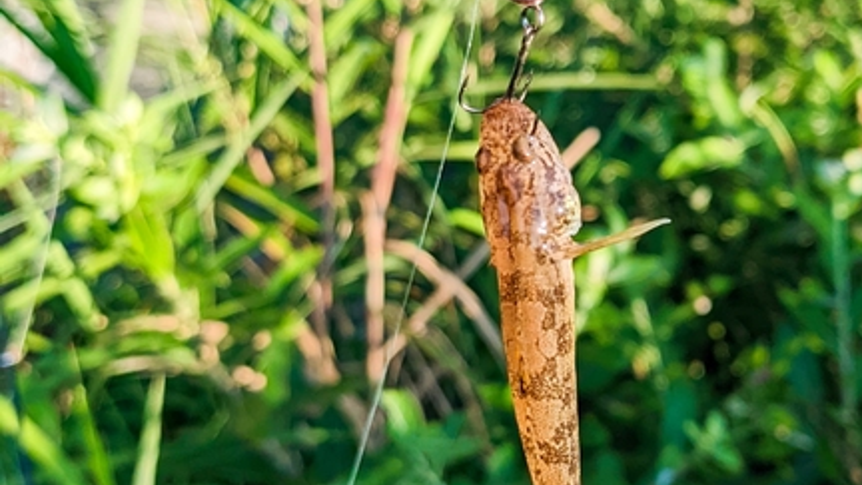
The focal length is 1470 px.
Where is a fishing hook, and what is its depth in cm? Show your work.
Location: (517, 76)
Endpoints: (481, 112), (543, 12)
Apparent size = sqrt((543 - 481)**2 + (112 - 12)**2) = 118 px
Physical size ~ 1.7 cm
Depth = focal length * physical size / apparent size = 1470 * 1.7 / 118 = 21.2 cm
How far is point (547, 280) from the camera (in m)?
0.216
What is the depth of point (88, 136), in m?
0.284
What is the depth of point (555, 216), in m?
0.216
